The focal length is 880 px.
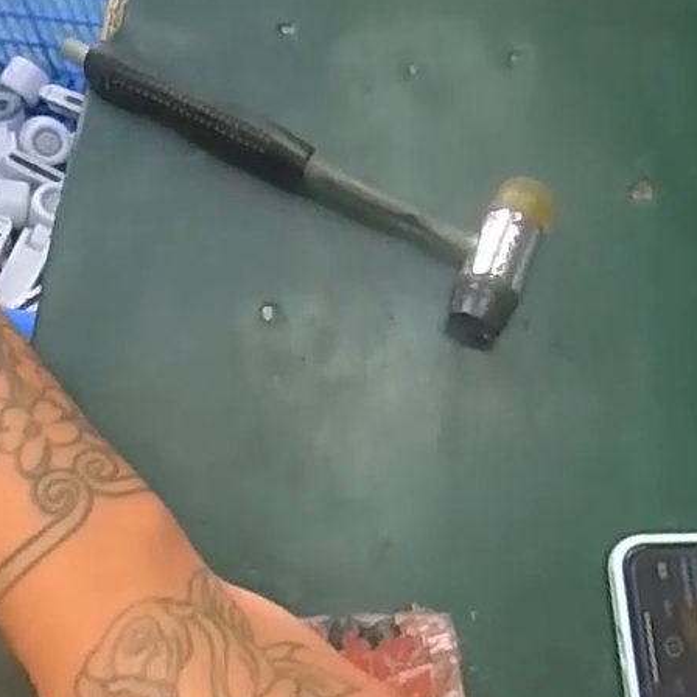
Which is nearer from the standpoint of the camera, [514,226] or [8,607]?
[8,607]

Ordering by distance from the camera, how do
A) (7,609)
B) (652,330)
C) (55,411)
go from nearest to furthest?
(7,609) → (55,411) → (652,330)

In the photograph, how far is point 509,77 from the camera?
382 mm

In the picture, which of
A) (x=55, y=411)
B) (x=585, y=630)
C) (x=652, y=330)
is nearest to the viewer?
(x=55, y=411)

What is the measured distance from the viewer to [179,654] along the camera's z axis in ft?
0.79

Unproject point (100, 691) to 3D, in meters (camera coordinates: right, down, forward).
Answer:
(-0.065, 0.088, 0.233)

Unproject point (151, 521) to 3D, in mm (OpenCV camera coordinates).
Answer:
(-60, 52, 269)

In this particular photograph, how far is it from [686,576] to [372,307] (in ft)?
0.48

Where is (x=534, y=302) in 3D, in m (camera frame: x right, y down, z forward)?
(0.075, -0.019, 0.363)

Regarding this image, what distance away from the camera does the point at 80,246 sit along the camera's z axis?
35.3 cm

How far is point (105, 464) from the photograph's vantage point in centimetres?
26.8

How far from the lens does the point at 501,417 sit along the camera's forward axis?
0.35 meters

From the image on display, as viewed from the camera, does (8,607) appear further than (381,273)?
No

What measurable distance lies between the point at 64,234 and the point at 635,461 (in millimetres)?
242

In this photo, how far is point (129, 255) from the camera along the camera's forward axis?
352mm

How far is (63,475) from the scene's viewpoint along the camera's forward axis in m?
0.26

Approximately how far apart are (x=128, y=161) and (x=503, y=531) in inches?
8.16

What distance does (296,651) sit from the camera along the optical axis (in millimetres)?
259

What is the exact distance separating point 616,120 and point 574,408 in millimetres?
126

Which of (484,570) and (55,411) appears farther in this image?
(484,570)

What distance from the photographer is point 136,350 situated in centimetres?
34.9

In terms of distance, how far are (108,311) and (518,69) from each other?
205mm

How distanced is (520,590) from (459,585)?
0.02m
